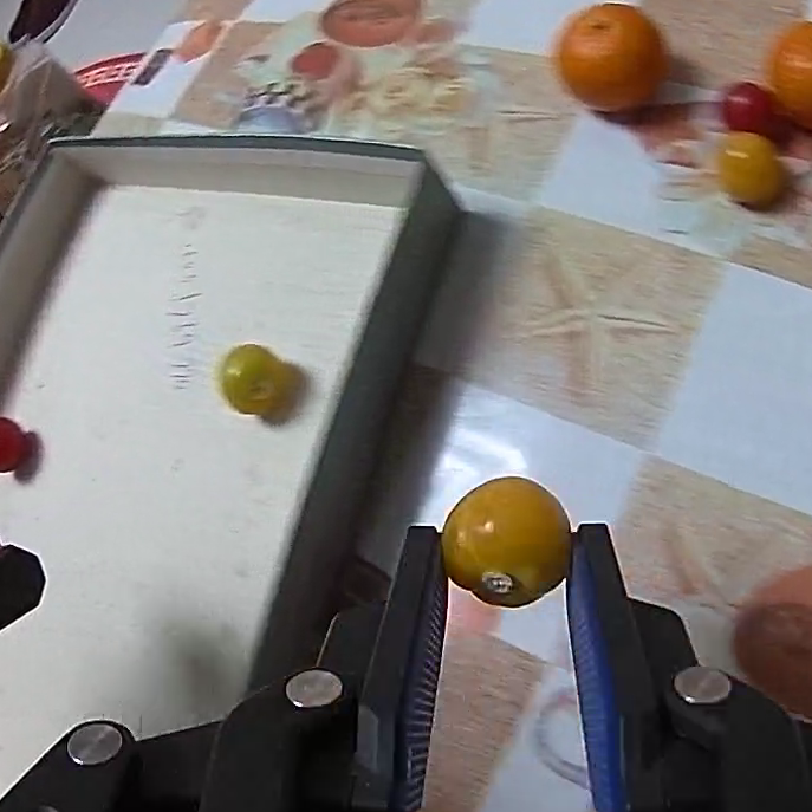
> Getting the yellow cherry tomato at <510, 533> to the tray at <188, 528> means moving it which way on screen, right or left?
left
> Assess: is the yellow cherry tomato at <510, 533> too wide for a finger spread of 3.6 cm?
nope
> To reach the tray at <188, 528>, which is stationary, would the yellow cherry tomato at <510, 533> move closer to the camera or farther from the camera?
farther
